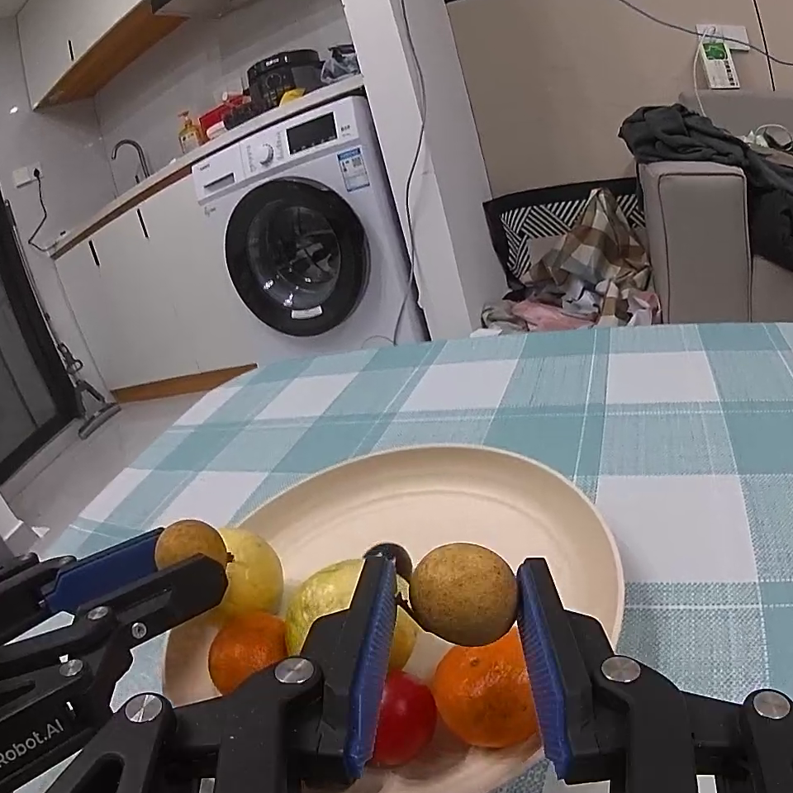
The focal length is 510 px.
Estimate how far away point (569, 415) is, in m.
0.325
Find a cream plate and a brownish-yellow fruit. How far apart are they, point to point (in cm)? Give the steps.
Cream plate: at (414, 497), depth ~ 27.8 cm
Brownish-yellow fruit: at (464, 590), depth ~ 11.2 cm
Offset in the image plane ~ 2.4 cm
Depth offset = 27.8 - 11.2 = 16.6 cm
Straight-line distance = sqrt(offset in the image plane**2 + depth offset**2) = sqrt(2.4**2 + 16.6**2) = 16.8 cm
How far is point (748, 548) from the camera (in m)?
0.200
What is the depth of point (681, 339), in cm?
38.0
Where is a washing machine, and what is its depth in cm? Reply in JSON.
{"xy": [304, 232], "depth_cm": 145.1}
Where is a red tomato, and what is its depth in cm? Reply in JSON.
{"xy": [405, 728], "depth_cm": 14.6}
